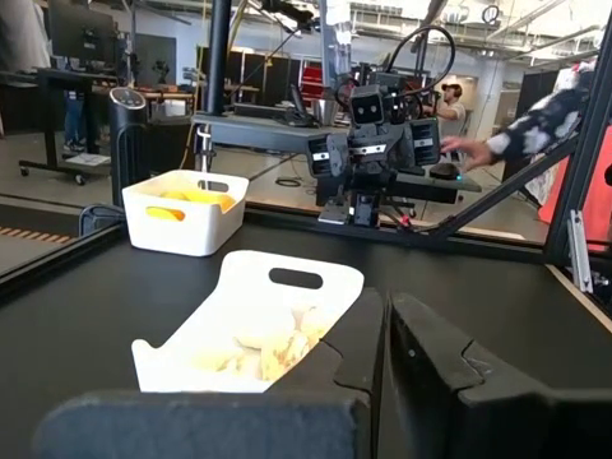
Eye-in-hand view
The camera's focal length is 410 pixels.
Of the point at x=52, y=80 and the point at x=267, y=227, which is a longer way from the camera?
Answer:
The point at x=52, y=80 is further away.
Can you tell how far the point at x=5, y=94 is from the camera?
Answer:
The point at x=5, y=94 sits about 476 cm away.
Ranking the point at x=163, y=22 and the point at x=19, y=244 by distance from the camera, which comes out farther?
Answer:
the point at x=163, y=22
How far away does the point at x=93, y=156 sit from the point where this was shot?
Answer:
It's 424 cm away.
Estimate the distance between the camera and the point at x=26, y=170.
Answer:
Somewhere near 398 cm.
